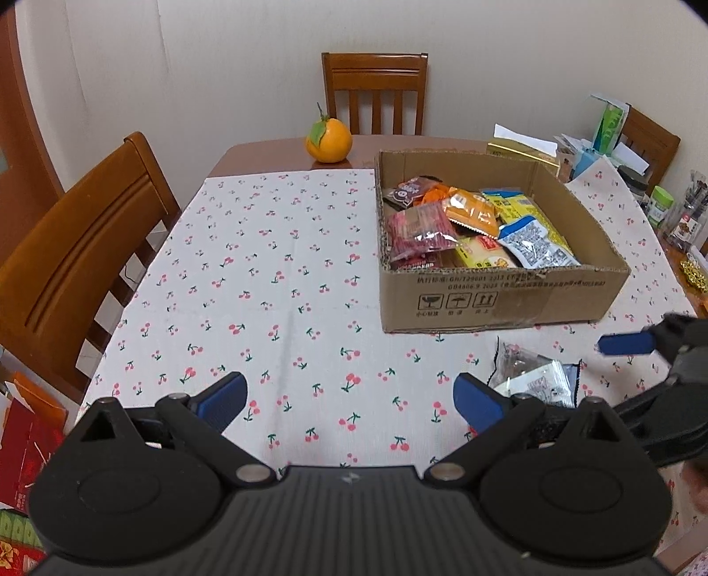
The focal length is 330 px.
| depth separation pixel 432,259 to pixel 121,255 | 98 millimetres |
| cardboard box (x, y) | 500,306 |
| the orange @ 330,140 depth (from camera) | 500 millimetres |
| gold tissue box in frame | Yes |
